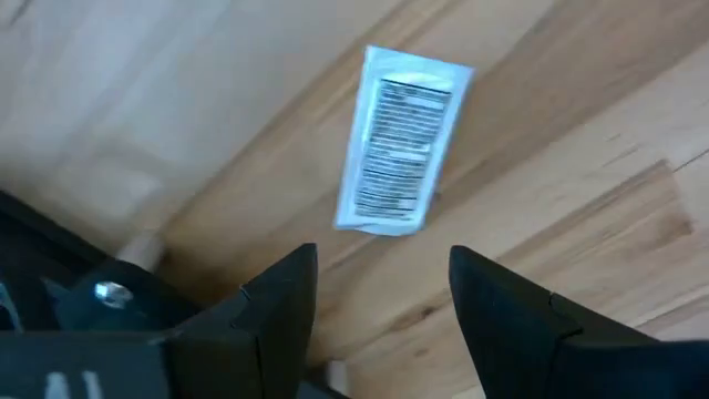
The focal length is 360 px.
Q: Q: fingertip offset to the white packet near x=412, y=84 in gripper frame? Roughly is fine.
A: Right 1 cm; up 5 cm; forward 2 cm.
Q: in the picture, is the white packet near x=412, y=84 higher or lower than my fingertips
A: Higher.
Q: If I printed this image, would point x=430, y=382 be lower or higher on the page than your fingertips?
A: Lower.
